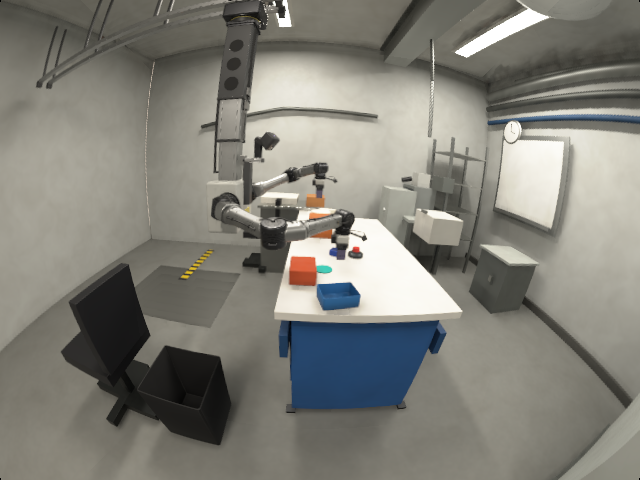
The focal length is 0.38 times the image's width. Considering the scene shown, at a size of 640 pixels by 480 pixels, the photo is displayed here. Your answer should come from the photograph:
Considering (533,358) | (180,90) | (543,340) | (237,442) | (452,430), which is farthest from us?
(180,90)

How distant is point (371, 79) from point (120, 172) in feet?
13.68

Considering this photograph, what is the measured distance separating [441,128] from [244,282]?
12.361ft

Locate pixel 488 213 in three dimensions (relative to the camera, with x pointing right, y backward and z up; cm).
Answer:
(292.5, -344.9, 46.0)

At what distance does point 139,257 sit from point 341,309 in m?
3.57

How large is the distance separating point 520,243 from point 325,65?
3.93m

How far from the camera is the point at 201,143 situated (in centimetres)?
330.4

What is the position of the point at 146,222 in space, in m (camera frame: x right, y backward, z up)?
(-3.209, -3.638, 0.324)

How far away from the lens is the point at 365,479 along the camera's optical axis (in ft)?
2.63

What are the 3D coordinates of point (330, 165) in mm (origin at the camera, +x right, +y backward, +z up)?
(158, -3503, 1122)

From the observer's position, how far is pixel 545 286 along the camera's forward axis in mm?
2103

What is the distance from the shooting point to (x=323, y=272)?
1262mm

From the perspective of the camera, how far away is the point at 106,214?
100.41 inches

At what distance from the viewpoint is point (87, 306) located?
0.63 metres

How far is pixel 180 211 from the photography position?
3651 millimetres

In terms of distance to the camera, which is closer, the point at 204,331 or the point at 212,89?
the point at 204,331

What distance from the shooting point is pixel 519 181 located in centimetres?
253.3

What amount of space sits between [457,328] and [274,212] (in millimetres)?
2426

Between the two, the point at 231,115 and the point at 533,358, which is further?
the point at 533,358

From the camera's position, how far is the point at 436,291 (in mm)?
1129

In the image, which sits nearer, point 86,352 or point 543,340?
point 86,352

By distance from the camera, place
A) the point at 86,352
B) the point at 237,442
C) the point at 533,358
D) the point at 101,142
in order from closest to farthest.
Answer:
the point at 86,352 → the point at 237,442 → the point at 533,358 → the point at 101,142

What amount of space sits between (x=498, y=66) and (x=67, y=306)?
6618 millimetres
